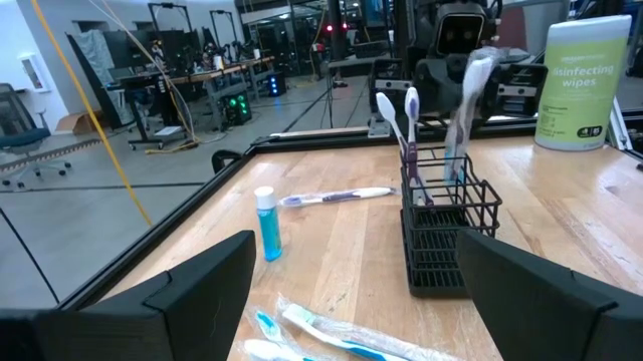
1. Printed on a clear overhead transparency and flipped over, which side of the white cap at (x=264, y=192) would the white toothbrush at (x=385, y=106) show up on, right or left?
left
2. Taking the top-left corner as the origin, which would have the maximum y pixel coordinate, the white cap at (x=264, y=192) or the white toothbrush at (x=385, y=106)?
the white cap
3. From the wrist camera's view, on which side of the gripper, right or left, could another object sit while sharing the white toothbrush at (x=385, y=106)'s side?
right
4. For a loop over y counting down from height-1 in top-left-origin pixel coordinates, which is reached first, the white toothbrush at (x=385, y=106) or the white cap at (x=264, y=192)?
the white cap
